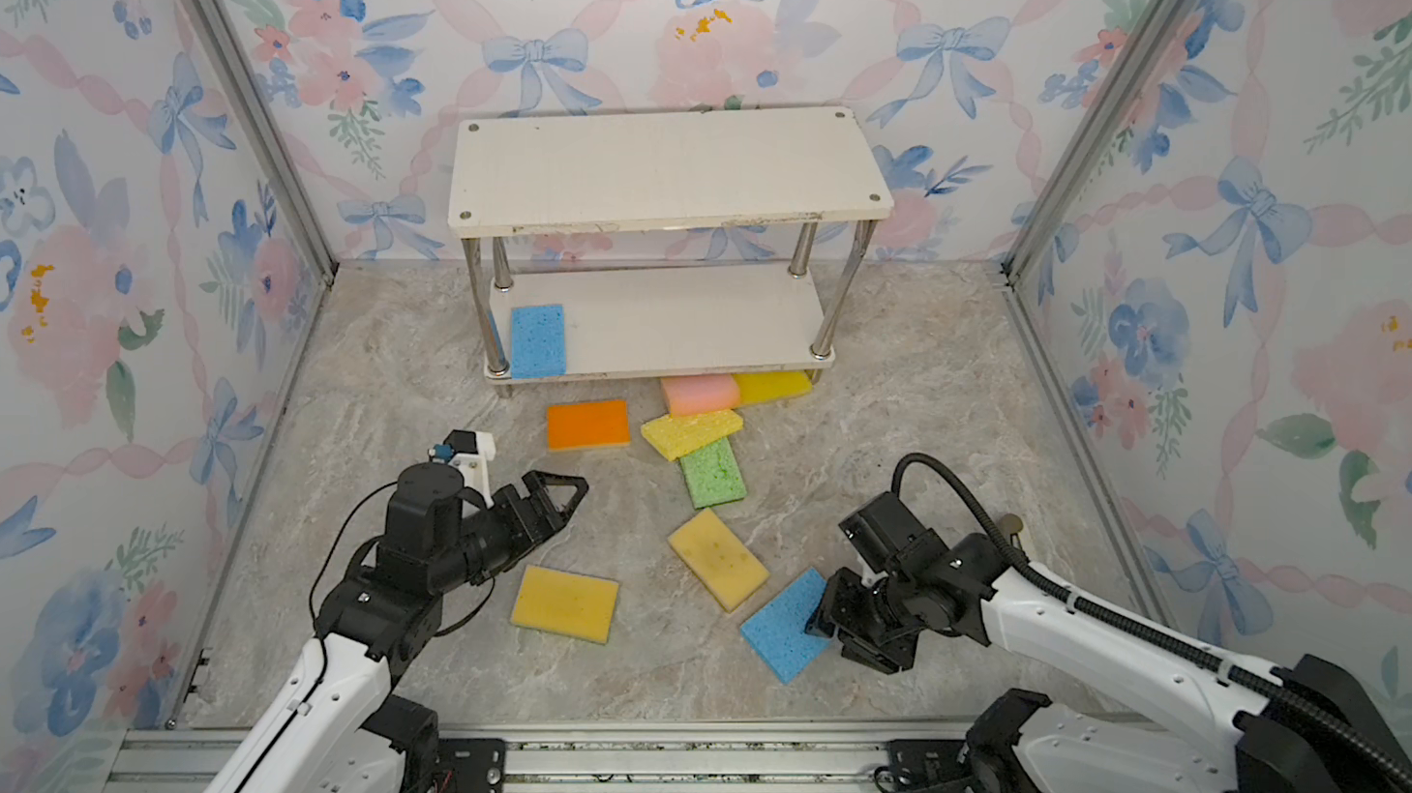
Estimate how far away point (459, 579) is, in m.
0.665
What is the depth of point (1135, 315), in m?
0.986
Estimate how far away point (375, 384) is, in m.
1.080
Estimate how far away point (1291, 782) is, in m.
0.403
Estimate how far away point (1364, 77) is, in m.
0.676
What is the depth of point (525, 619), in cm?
85.3
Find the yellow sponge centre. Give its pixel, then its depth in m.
(716, 557), 0.893 m
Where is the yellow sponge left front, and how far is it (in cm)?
(582, 606), 85.6 cm
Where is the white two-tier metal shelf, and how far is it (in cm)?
(729, 164), 85.6 cm
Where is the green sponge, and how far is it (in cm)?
(712, 474), 96.7 cm
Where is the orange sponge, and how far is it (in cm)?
(577, 425), 102.9 cm
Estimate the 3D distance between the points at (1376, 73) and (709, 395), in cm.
74.8
